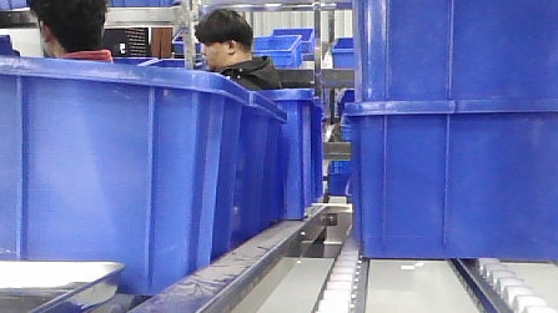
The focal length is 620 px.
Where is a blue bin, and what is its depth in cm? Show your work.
Position in the image: (53, 158)
Edges: (67, 259), (83, 63)
Size in pixels = √((83 - 67)² + (259 - 63)²) = 197 px
Actual size ≈ 14.5 cm
Depth = focal length · actual size / size in pixels = 620 · 14.5 / 197 = 45.6 cm
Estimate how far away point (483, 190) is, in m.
0.703
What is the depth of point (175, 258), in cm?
47.8
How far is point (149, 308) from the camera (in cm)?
36.7
